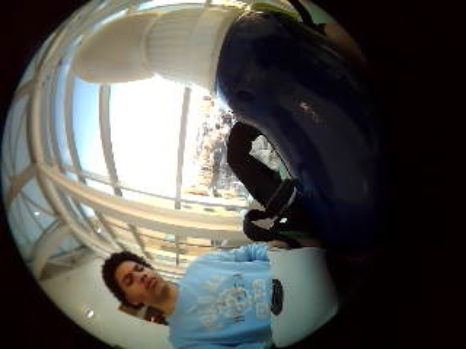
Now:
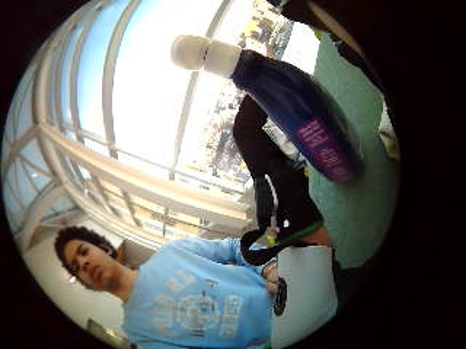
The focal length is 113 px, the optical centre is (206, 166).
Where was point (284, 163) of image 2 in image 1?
[271, 176]
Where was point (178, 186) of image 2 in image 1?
[185, 213]
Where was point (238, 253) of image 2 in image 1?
[251, 254]
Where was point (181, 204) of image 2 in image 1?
[192, 228]
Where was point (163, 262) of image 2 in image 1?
[196, 272]
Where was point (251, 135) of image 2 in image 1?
[240, 160]
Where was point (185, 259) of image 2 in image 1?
[212, 266]
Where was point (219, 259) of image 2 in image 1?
[238, 262]
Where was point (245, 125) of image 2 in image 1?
[234, 153]
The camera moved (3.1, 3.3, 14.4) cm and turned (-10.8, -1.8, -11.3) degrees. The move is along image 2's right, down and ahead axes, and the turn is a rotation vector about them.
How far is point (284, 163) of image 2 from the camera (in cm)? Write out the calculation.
Same point in image 1: (271, 176)
Lens distortion: too large to triangulate
Depth by eye ≈ 45.6 cm
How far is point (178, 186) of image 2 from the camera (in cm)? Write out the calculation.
Same point in image 1: (185, 213)
Lens distortion: small
With the camera's turn undone = (185, 213) rotated by (10.8, 1.8, 11.3) degrees = (183, 185)
Parallax in x = 183 − 178 = 5 px, too small to triangulate
Depth by eye ≈ 136.8 cm
